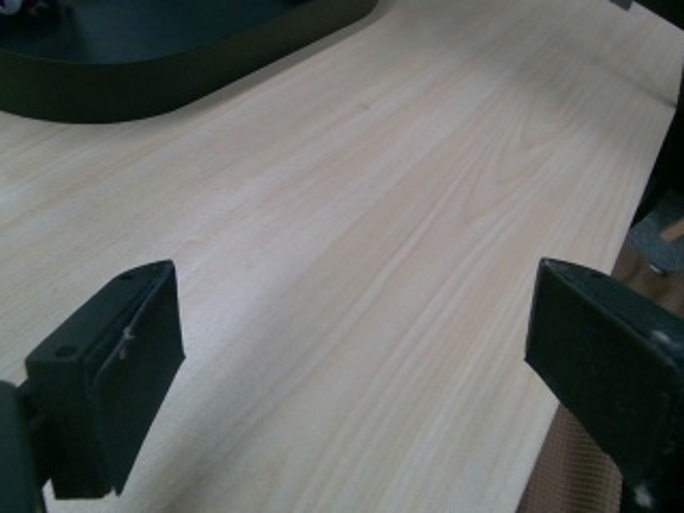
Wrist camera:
Answer this for the image: the table seen at 370,182 closer to the camera than the point at 311,383?
No.

Determine whether the point at 261,432 is located at a distance greater than 7 centimeters from the camera.
Yes.

Where along the depth axis is the point at 482,75, counting from the camera?
30.7 centimeters.

Relative to the camera, is the point at 84,368 farther off than the point at 257,148?
No.

Guess how far the point at 332,214 is from the lens.
20.2 centimeters.

